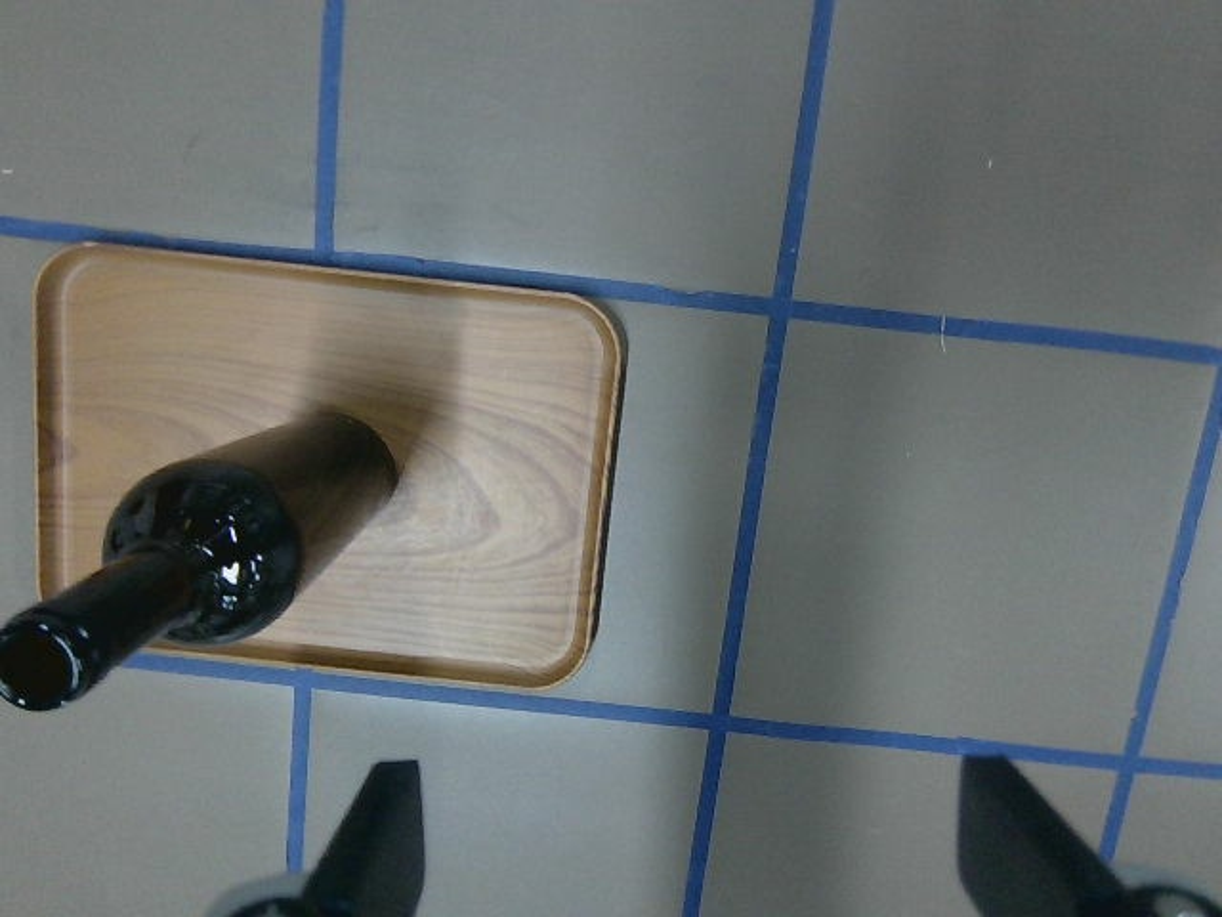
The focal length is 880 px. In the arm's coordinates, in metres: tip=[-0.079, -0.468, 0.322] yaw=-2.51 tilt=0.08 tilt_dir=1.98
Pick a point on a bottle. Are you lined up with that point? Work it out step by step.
Bottle: at (214, 543)
Spot straight below the gripper: (649, 454)
Gap right in the picture: about -0.158 m
Gap up in the picture: about 0.001 m
Picture right, in the arm's axes = (cos(yaw), sin(yaw)) = (cos(-2.51), sin(-2.51)) = (-0.807, -0.590)
Picture up, in the arm's axes = (-sin(yaw), cos(yaw)) = (0.590, -0.807)
Move = gap right * picture right + gap up * picture up = -0.158 * (-0.807, -0.590) + 0.001 * (0.590, -0.807) = (0.128, 0.092) m
Target = tip + move = (-0.079, -0.468) + (0.128, 0.092) = (0.049, -0.376) m
Distance to move = sqrt(0.128^2 + 0.092^2) = 0.158 m
Lined up (within 0.02 m)? 0.158 >= 0.02, so no
